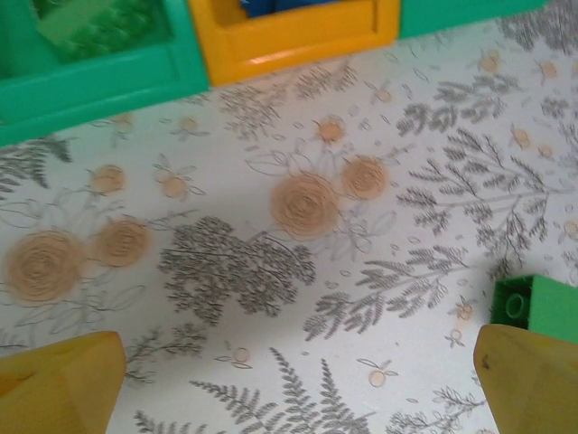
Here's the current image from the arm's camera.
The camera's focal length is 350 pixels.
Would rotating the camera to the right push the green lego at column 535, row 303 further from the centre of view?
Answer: no
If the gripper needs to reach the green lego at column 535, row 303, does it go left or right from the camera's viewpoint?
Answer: right
